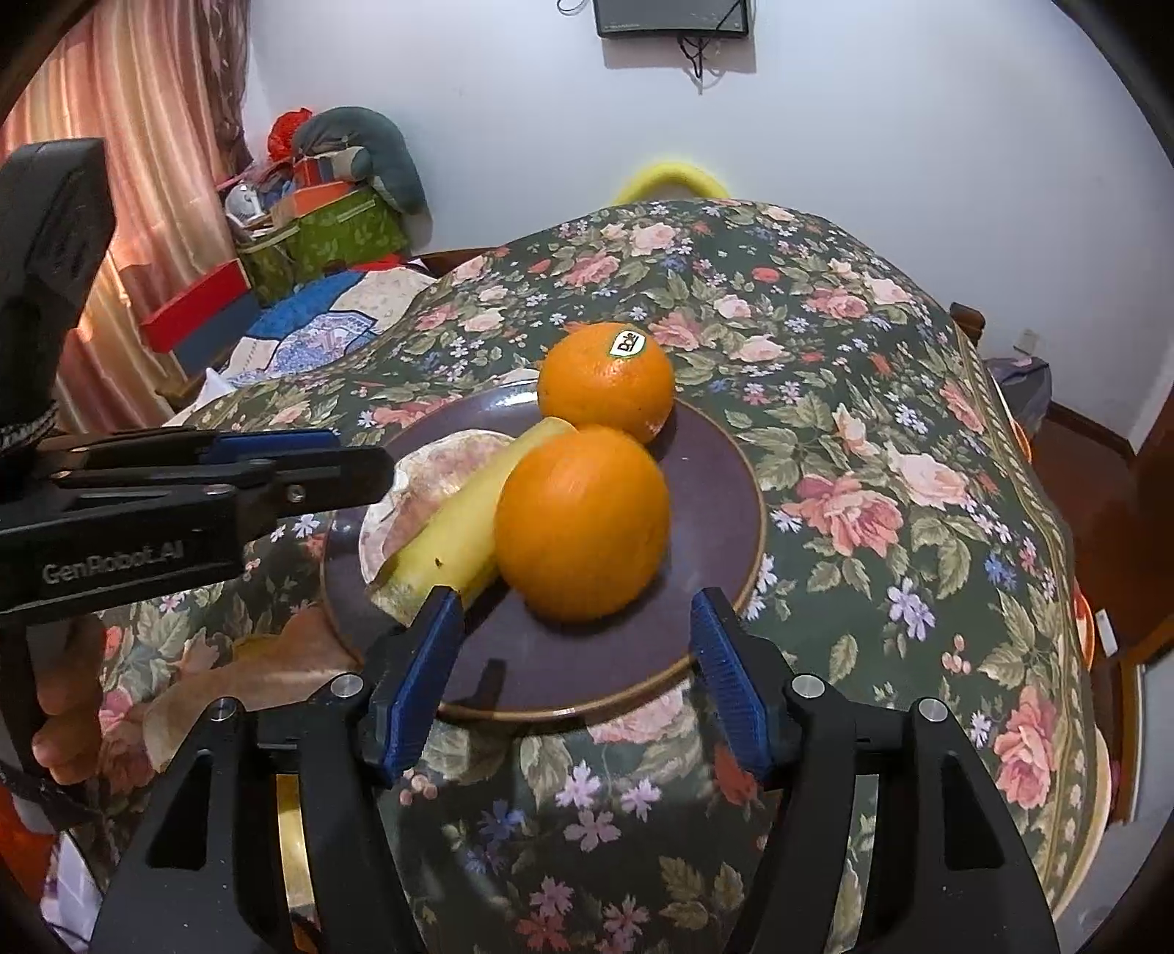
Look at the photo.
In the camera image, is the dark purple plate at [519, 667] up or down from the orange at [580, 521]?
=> down
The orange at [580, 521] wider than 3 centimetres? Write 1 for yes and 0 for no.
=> 1
